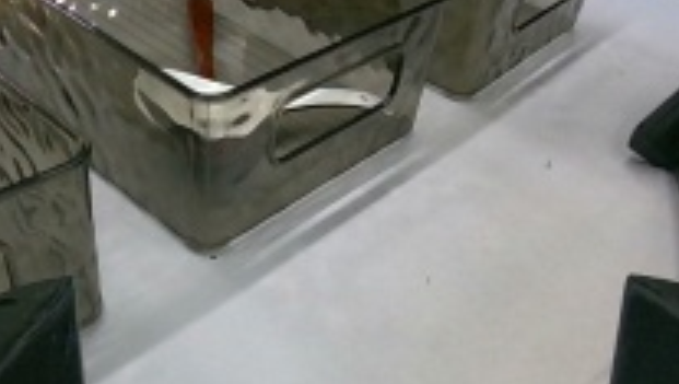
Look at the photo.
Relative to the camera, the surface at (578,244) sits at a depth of 0.334 meters.
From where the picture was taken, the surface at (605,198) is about 0.365 meters away.
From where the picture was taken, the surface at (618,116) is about 0.429 meters away.
